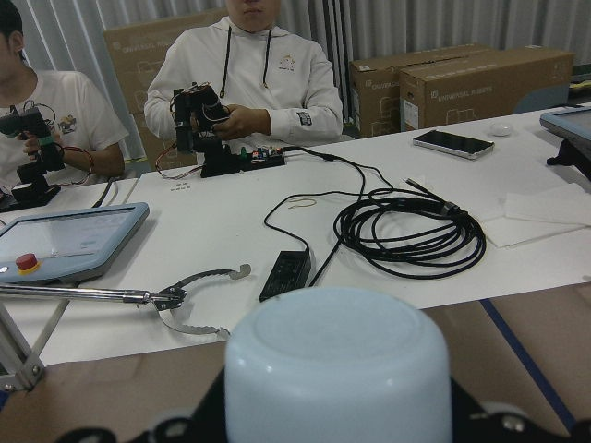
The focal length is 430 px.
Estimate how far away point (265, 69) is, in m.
1.30
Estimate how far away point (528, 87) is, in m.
2.49
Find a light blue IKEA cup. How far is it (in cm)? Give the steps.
Pixel: (329, 365)
Opposite edges: (225, 365), (448, 365)
Size in pixels = 448 - 225 = 223 px
Physical size: about 5.5 cm
Depth = focal length * physical size / size in pixels = 430 * 5.5 / 223 = 10.6 cm
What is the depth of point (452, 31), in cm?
311.0
